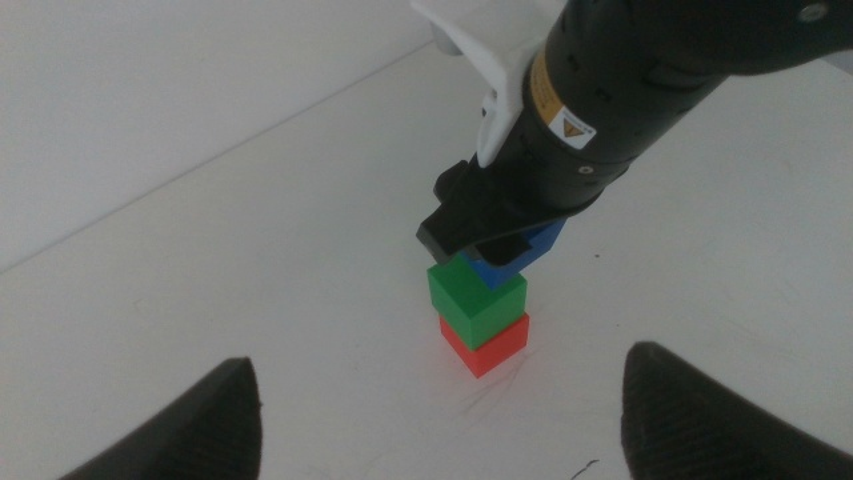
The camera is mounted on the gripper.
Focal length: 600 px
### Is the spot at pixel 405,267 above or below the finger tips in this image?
The spot at pixel 405,267 appears above the finger tips in the image.

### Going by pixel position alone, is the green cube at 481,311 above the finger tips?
Yes.

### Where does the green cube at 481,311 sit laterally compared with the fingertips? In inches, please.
1.3 in to the right.

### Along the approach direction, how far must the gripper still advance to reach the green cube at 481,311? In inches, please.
Roughly 9.9 in ahead of the tips.

